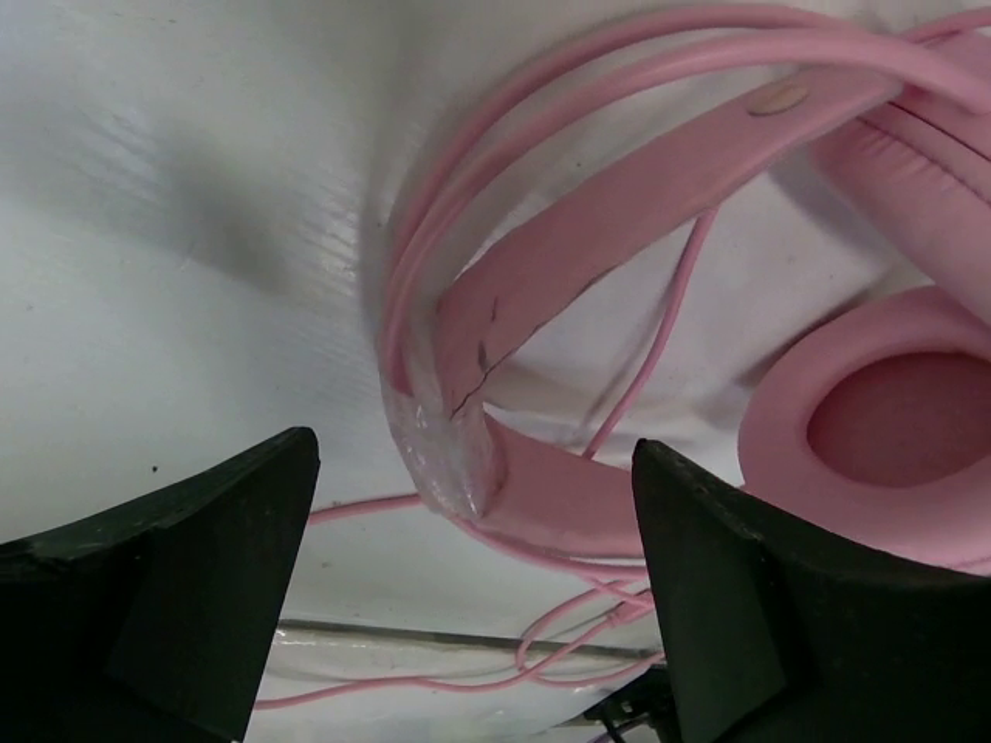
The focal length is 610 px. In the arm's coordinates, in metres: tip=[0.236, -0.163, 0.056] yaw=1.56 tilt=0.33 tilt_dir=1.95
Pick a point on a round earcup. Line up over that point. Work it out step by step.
Round earcup: pixel (864, 432)
Spot straight below the gripper: (429, 328)
Gap right in the image ≈ 0.136 m
Gap up in the image ≈ -0.039 m
Image right, in the arm's axes = (cos(yaw), sin(yaw)) = (cos(1.56), sin(1.56)) = (0.011, 1.000)
Image up, in the arm's axes = (-sin(yaw), cos(yaw)) = (-1.000, 0.011)
Move = gap right · image right + gap up · image up = 0.136 · (0.011, 1.000) + (-0.039) · (-1.000, 0.011) = (0.040, 0.136) m
New position = tip + move = (0.236, -0.163) + (0.040, 0.136) = (0.276, -0.027) m
Distance to move = √(0.040² + 0.136²) = 0.142 m
Lined up before moving (within 0.02 m)? 0.142 ≥ 0.02, so no
